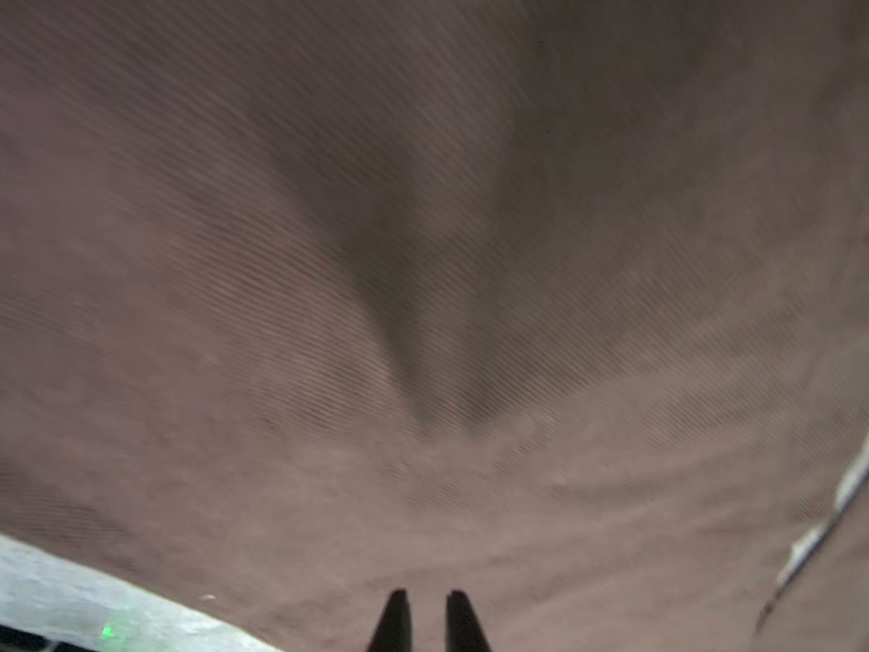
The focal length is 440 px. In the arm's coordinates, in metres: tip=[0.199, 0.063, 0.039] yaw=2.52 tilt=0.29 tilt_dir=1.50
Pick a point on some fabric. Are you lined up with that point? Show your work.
Fabric: pixel (330, 283)
Spot straight below the gripper: (402, 468)
Error right in the picture ≈ -0.011 m
Error up in the picture ≈ 0.057 m
Picture right, in the arm's axes = (cos(yaw), sin(yaw)) = (cos(2.52), sin(2.52)) = (-0.813, 0.582)
Picture up, in the arm's axes = (-sin(yaw), cos(yaw)) = (-0.582, -0.813)
Move = error right × picture right + error up × picture up = -0.011 × (-0.813, 0.582) + 0.057 × (-0.582, -0.813) = (-0.024, -0.053) m
Target = tip + move = (0.199, 0.063) + (-0.024, -0.053) = (0.175, 0.010) m
Distance to move = √((-0.024)² + (-0.053)²) = 0.058 m
Lined up (within 0.02 m)? 0.058 ≥ 0.02, so no
